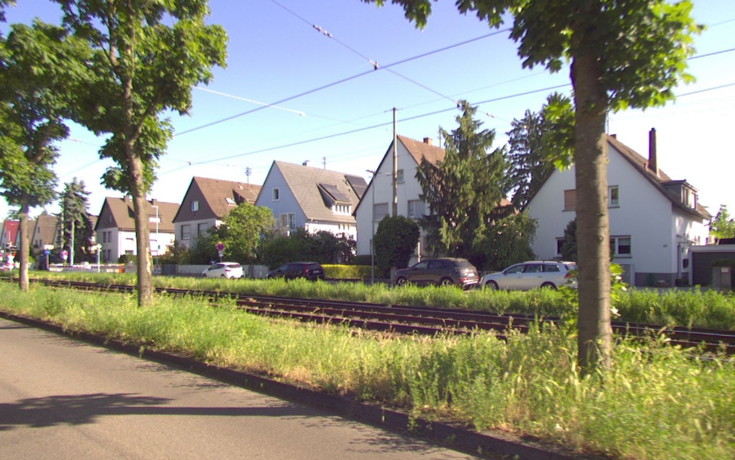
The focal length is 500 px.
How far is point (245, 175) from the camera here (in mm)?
65522

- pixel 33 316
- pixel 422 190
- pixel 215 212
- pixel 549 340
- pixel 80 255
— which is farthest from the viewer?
pixel 80 255

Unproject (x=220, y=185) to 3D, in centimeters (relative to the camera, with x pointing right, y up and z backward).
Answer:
(-1828, 531, -6342)

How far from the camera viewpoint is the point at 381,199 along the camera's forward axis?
133ft

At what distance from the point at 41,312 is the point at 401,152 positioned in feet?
98.1

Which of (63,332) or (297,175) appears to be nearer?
(63,332)

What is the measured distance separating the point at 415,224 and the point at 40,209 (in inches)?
785

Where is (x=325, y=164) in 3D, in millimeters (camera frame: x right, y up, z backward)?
(-4540, 6892, -55325)

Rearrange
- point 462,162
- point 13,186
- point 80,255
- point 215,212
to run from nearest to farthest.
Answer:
point 13,186, point 462,162, point 215,212, point 80,255

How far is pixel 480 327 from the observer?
37.1 ft

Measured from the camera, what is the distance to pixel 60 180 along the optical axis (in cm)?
1928

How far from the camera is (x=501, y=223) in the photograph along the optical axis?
1062 inches

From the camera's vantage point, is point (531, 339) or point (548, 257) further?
point (548, 257)

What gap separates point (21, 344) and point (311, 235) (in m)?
37.7

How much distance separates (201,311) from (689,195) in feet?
97.9

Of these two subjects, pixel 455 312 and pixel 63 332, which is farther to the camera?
pixel 455 312

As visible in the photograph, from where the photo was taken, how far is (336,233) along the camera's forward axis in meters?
49.6

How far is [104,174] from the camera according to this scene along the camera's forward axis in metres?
11.4

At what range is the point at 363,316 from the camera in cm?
1381

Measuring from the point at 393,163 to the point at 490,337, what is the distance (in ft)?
99.5

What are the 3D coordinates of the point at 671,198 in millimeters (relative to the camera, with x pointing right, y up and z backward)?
(16166, 1644, -26056)

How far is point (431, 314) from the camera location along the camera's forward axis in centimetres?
1519

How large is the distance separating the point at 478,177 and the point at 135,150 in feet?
72.7
